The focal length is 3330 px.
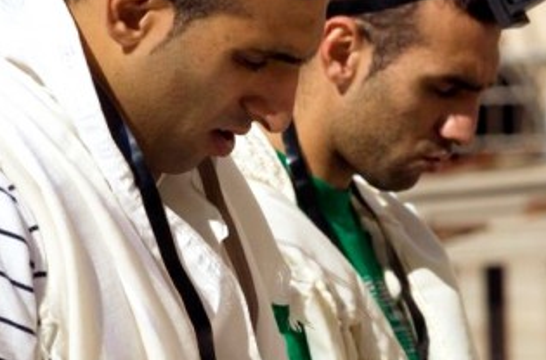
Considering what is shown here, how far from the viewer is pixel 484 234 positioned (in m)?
9.14

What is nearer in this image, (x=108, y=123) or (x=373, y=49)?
(x=108, y=123)

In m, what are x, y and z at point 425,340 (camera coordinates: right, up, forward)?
(0.22, -0.23, 4.75)

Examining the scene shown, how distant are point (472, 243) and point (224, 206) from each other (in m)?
5.64

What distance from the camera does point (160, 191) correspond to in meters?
3.42

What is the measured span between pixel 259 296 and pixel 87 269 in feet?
1.97

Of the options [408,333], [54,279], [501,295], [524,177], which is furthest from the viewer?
[501,295]

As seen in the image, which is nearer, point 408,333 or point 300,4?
point 300,4

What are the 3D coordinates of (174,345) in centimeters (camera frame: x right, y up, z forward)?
(-9, -16, 313)

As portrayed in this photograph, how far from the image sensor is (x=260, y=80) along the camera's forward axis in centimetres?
330

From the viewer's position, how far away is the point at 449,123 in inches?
188

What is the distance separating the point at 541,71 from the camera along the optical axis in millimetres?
14063

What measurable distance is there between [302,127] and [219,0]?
4.90 feet

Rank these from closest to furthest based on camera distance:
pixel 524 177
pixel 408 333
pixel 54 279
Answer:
pixel 54 279, pixel 408 333, pixel 524 177

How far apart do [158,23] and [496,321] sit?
9111mm

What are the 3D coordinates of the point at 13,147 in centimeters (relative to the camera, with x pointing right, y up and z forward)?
(-24, 3, 304)

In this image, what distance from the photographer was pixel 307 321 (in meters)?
4.23

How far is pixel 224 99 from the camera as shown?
327 centimetres

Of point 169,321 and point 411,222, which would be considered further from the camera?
point 411,222

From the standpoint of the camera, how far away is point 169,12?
322 centimetres

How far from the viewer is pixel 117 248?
3.09 metres

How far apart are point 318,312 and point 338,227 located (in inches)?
19.7

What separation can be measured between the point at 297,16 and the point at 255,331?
0.40 metres
